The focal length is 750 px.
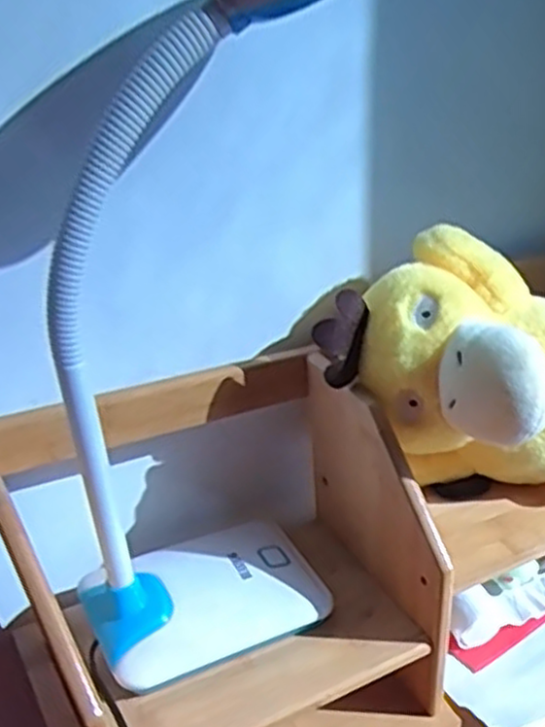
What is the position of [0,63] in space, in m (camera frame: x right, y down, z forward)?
(-0.127, -0.138, 0.455)

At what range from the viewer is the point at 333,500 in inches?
21.38

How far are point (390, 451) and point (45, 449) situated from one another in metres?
0.204

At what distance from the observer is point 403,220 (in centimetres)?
57.2

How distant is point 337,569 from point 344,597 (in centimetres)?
3.4

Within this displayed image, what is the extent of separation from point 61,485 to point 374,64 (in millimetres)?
321

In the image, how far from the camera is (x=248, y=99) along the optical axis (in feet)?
1.570

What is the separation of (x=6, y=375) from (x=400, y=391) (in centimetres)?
23.9

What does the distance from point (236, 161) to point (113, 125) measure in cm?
13.7

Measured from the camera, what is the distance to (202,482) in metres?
0.554

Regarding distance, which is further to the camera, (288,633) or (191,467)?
(191,467)

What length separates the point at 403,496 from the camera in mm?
445

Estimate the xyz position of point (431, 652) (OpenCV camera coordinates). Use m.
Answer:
(0.104, 0.190, 0.455)

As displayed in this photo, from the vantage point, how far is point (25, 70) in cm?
47.7

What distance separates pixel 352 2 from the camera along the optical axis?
467mm

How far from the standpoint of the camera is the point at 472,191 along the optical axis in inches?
24.73

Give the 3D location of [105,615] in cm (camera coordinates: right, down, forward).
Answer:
(-10.2, 15.9, 46.5)

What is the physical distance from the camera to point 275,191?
0.502 meters
